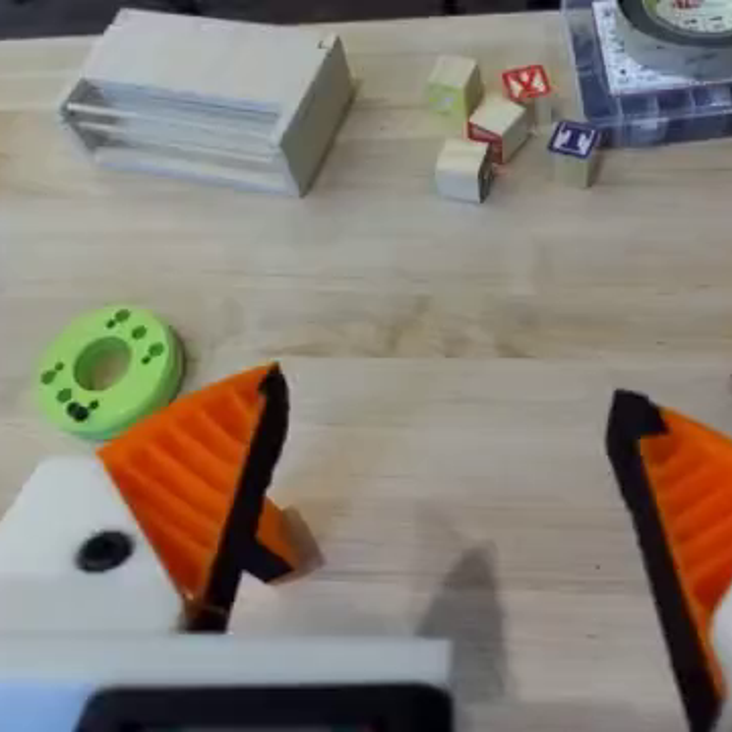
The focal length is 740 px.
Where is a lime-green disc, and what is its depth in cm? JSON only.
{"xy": [110, 369], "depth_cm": 47.7}
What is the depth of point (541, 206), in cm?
50.3
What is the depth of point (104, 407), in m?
0.446
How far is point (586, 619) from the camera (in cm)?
37.8
